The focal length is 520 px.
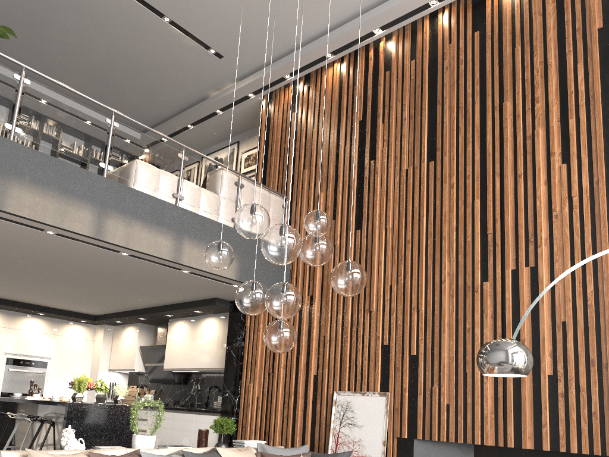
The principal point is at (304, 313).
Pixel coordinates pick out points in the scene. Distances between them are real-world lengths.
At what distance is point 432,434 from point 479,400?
572 mm

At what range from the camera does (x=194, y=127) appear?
341 inches

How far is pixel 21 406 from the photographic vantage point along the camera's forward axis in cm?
755

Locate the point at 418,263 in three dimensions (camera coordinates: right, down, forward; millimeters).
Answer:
(1211, -529, 5508)

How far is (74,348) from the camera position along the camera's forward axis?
931cm

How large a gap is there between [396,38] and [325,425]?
184 inches

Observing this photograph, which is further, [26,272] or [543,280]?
[26,272]

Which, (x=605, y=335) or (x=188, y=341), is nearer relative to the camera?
(x=605, y=335)

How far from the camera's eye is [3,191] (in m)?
4.18

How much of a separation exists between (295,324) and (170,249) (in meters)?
1.87

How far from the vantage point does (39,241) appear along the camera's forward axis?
16.2ft

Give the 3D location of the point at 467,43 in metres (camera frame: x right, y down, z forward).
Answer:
(1.75, -2.88, 5.57)

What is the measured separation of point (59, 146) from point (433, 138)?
3.75 m

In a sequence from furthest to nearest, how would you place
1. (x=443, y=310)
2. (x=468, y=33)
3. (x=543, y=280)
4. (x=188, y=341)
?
(x=188, y=341) → (x=468, y=33) → (x=443, y=310) → (x=543, y=280)

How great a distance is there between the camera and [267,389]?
21.8 feet

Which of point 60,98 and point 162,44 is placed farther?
point 162,44

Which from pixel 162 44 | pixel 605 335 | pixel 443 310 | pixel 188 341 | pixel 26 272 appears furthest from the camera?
pixel 188 341

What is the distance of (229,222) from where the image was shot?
20.1ft

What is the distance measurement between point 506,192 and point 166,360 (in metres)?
5.65

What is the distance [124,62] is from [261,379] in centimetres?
494

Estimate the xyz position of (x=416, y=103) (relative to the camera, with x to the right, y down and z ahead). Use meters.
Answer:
(1.26, -2.37, 5.90)

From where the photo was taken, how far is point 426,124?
5732mm

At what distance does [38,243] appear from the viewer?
502 cm
